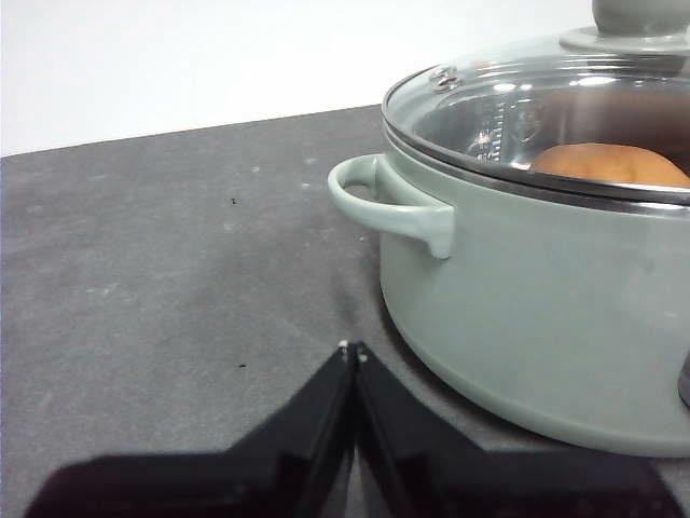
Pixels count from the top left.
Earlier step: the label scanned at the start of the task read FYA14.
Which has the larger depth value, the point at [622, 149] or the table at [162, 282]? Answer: The table at [162, 282]
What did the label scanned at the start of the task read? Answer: The label read FYA14.
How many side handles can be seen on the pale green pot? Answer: One
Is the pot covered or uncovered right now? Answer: The pot is covered with its lid.
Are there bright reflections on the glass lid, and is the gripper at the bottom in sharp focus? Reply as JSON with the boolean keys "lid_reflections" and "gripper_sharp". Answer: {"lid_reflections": true, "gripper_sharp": false}
